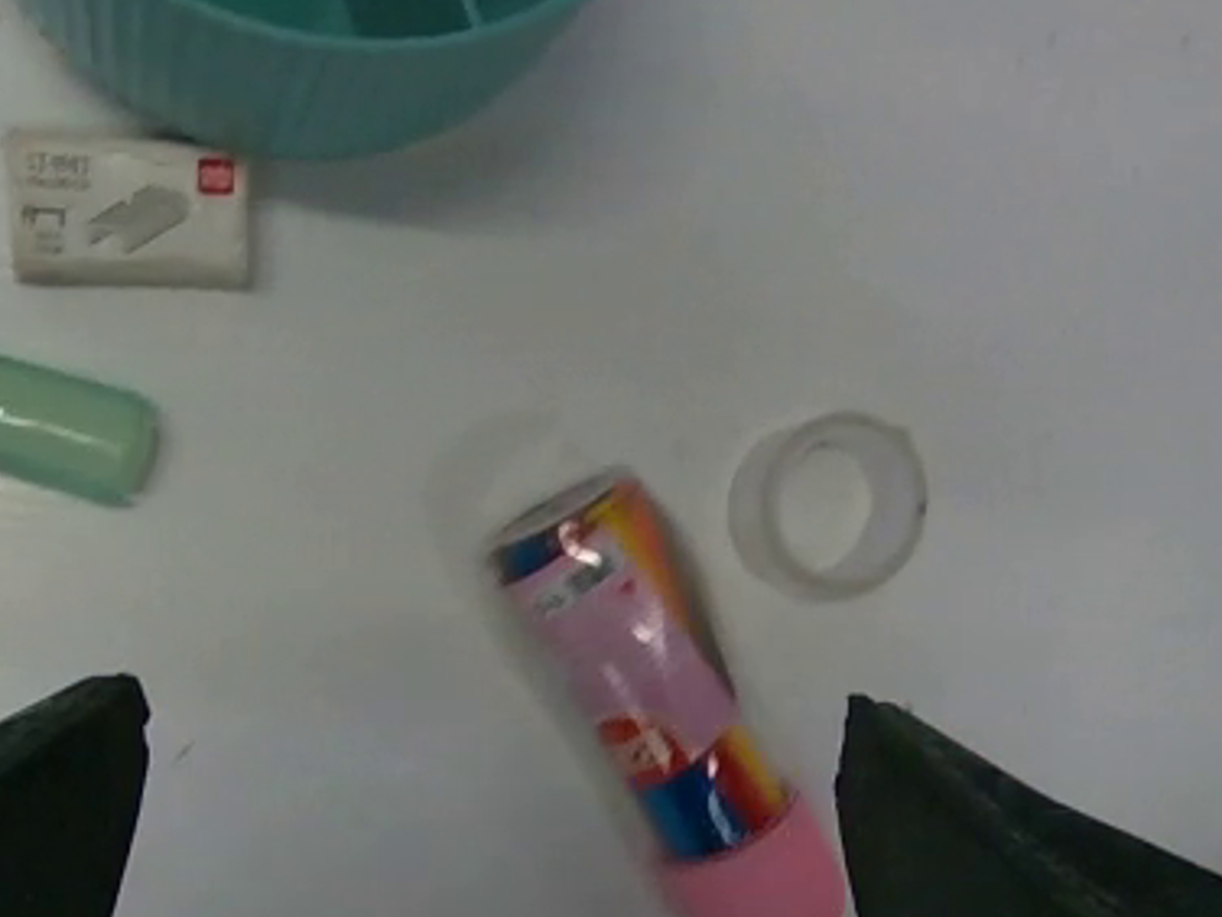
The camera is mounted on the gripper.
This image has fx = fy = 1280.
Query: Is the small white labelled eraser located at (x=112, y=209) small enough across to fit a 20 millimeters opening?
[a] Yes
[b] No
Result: b
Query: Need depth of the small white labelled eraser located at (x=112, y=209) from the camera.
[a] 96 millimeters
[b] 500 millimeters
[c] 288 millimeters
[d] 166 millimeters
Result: c
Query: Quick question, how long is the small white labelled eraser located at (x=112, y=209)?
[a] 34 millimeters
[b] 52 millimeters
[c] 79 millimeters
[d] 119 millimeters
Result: b
